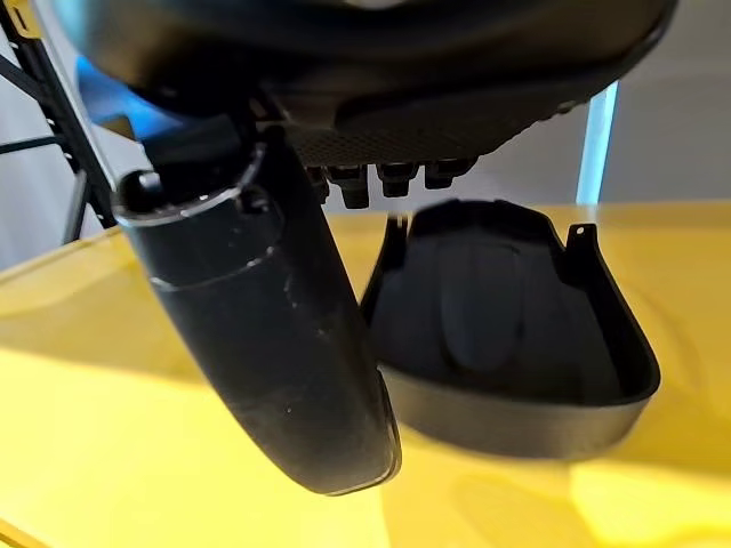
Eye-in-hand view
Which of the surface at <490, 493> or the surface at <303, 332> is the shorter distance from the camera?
surface at <303, 332>
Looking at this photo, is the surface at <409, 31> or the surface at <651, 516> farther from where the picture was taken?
surface at <651, 516>
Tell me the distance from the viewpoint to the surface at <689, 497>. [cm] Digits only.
14.6
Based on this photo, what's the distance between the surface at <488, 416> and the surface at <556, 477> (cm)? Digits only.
4.7
